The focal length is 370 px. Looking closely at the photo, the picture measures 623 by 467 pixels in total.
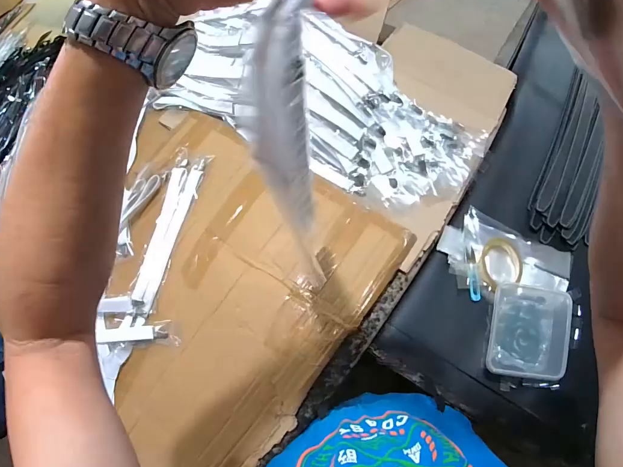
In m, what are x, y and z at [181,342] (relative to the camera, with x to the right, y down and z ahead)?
(-0.238, 0.198, 0.629)

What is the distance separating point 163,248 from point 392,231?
447 millimetres

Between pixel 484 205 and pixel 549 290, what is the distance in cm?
21.6

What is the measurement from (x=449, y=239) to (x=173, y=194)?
1.864 feet

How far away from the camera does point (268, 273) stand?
659mm

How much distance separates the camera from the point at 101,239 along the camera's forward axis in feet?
0.662

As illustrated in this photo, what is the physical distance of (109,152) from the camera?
17.6cm

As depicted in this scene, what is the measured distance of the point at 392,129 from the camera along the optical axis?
70.0cm

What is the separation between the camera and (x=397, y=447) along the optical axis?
32.1 cm

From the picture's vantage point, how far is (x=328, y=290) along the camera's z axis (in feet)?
2.093

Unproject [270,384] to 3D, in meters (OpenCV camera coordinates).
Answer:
(-0.069, 0.255, 0.587)

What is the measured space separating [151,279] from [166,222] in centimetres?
12.3

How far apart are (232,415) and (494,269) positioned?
55.6cm

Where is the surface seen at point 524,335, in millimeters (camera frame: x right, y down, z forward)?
(388, 178, 570)

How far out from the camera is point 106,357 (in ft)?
2.043

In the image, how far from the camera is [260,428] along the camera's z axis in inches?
22.43

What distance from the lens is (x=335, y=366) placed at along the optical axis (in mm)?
609
